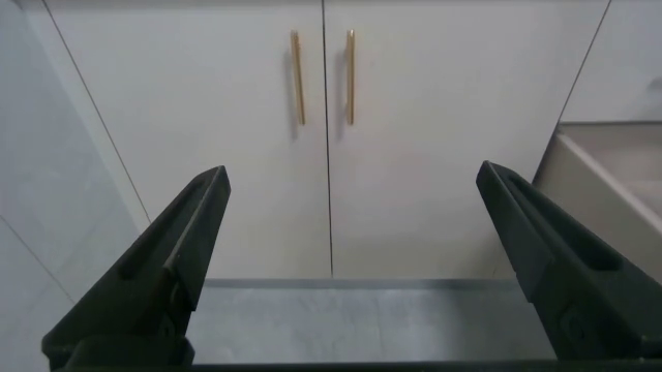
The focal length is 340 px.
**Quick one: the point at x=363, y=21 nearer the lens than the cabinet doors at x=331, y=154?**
yep

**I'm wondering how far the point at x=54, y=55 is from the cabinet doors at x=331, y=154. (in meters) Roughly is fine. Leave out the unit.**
0.48

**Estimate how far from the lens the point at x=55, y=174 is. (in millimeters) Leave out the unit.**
540

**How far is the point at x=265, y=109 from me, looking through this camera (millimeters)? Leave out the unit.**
574

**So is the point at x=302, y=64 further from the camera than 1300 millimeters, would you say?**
nope

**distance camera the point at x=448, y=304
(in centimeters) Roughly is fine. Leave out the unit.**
93

